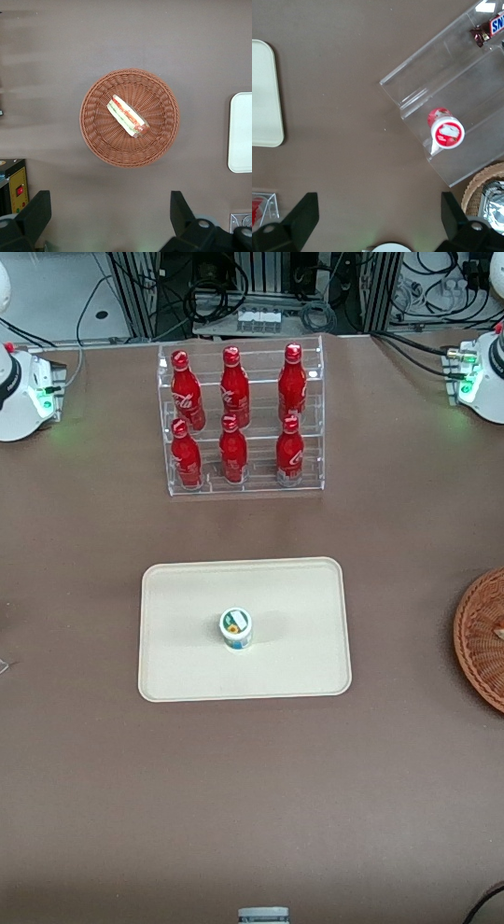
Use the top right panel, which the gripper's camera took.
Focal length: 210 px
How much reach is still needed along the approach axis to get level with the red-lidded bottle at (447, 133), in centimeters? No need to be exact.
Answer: 20cm.
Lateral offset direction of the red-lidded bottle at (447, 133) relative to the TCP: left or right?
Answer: Right.
